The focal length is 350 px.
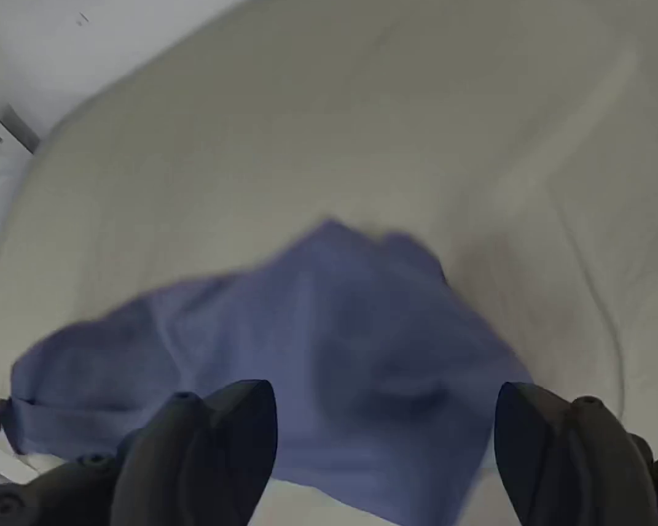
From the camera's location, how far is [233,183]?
1.217 ft

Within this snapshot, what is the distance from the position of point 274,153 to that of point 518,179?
0.249m

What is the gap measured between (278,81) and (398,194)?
28.4 cm

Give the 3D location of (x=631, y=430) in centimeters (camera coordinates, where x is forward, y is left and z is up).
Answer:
(13.9, -17.4, -10.8)

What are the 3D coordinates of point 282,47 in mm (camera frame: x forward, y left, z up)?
(498, 88, 346)

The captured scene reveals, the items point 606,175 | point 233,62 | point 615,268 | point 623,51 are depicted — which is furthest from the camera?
point 233,62

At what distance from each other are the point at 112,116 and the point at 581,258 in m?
0.994

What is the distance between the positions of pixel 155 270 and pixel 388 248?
263 mm

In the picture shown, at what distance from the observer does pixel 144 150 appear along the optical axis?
1.719 ft

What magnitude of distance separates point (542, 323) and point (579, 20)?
1.238ft

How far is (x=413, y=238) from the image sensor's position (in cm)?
25.5

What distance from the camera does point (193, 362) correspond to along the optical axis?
272 millimetres

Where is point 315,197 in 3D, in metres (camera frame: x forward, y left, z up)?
(0.313, 0.013, 0.059)

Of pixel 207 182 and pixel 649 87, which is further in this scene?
pixel 207 182

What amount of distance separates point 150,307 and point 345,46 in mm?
406

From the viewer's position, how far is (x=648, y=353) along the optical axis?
0.150 m

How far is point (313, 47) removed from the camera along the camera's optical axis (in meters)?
0.456

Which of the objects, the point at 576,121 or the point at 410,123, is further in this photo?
the point at 410,123

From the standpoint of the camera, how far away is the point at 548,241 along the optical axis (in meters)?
0.209

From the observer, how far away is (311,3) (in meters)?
0.569

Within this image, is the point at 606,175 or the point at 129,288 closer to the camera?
the point at 606,175

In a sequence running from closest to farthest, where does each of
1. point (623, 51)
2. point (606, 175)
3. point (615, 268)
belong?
1. point (615, 268)
2. point (606, 175)
3. point (623, 51)

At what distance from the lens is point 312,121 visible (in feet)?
1.197
